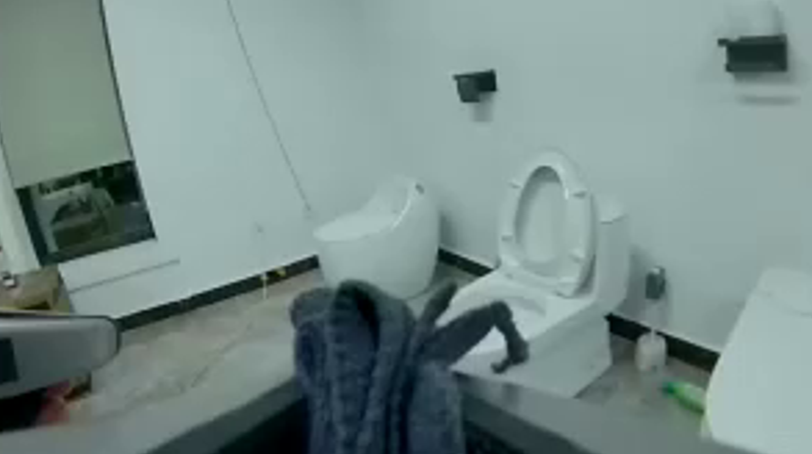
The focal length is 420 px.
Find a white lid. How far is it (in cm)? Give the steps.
Location: (544, 211)
Opposite edges: (547, 153), (547, 289)
Size in the image = 289 − 153 = 136 px
True size ≈ 44.1 cm
Distance from the camera = focal length × true size ÷ size in the image = 420 × 44.1 ÷ 136 = 136.2 cm
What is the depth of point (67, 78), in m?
2.087
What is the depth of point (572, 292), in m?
1.188
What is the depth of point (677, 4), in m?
1.045
